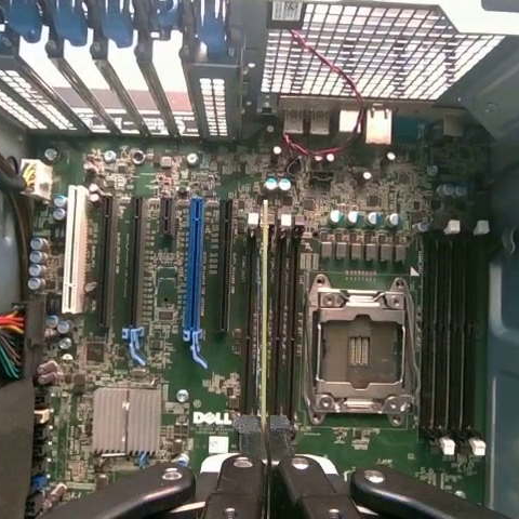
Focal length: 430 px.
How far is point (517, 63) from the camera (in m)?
0.206
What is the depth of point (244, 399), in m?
0.294
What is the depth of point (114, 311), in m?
0.297
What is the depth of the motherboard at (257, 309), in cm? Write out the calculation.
True span ≈ 30.8 cm
Edge pixels: (46, 308), (484, 311)
Span in pixels = √((484 − 46)² + (311 − 308)²) = 438 px
Distance from the camera = focal length × true span / span in pixels = 430 × 30.8 / 438 = 30.2 cm
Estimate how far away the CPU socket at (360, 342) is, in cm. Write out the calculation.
True span ≈ 8.4 cm
Edge pixels: (359, 412), (362, 290)
Span in pixels = √((362 − 359)² + (412 − 290)²) = 122 px
Distance from the camera = focal length × true span / span in pixels = 430 × 8.4 / 122 = 29.6 cm
